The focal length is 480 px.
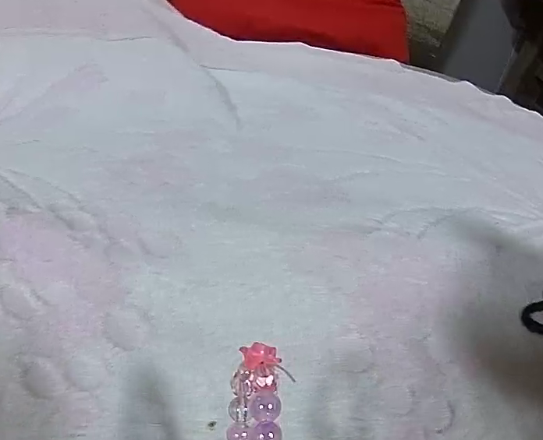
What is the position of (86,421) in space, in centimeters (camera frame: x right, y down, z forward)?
(-6.8, 7.1, 15.5)

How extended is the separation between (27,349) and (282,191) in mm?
171

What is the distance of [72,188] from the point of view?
262mm

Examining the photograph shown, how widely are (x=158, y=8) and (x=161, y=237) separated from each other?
0.359 m

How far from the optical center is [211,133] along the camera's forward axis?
1.105 feet

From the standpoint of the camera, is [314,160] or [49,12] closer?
[314,160]

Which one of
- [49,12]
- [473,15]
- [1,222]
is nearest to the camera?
[1,222]

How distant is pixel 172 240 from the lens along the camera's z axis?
23.8 centimetres

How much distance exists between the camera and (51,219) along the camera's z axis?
232 millimetres

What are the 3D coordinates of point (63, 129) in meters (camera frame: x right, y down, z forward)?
(-0.149, -0.074, 0.327)

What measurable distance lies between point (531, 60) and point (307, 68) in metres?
0.840

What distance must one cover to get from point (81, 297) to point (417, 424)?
0.515ft

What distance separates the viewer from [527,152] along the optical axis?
0.481 metres

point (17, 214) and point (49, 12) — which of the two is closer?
point (17, 214)

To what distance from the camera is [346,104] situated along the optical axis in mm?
433

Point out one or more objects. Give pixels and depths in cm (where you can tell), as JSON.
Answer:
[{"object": "white bedspread", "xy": [177, 169], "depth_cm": 29.2}, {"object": "beaded bracelet", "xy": [255, 418]}]

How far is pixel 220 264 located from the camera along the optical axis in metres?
0.231

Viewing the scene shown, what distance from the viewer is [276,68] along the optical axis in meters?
0.484
